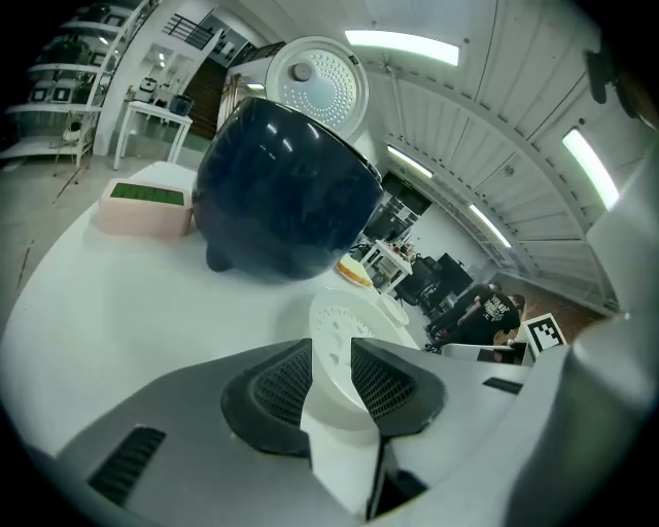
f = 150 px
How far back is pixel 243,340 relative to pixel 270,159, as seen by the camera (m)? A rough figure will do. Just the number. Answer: 0.03
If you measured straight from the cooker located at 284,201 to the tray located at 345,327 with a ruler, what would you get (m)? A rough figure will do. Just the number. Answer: 0.23
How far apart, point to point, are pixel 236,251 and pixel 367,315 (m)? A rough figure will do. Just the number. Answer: 0.27
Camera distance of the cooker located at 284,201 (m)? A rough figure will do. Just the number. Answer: 0.14
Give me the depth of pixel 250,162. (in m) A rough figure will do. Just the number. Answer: 0.12
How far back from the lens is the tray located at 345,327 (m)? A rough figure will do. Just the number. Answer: 0.26
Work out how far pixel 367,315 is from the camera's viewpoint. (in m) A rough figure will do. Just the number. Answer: 0.31
